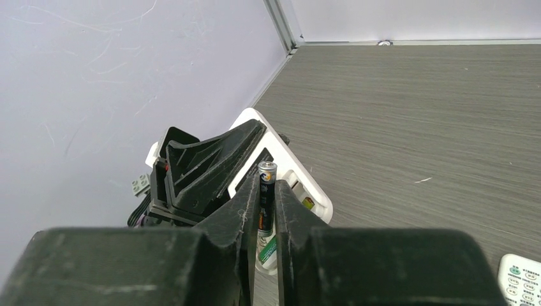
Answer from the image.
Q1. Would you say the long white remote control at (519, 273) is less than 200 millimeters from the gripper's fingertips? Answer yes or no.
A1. no

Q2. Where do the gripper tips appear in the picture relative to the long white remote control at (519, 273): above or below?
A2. above

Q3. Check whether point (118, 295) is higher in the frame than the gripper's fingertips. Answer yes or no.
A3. no

